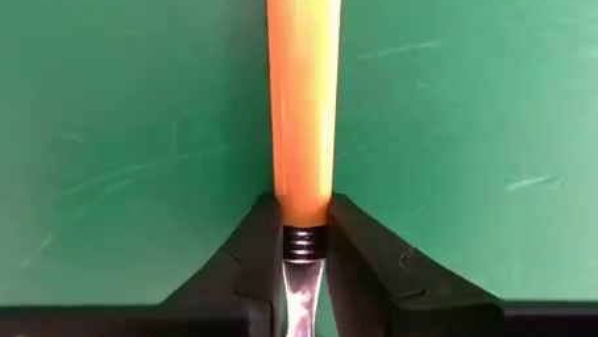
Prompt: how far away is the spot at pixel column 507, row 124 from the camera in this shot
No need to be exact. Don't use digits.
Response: eleven centimetres

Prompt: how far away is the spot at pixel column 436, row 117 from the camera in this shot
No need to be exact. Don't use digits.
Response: ten centimetres

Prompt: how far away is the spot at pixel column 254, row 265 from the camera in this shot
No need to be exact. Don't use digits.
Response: seven centimetres

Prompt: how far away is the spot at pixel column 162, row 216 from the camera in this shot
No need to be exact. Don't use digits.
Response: ten centimetres

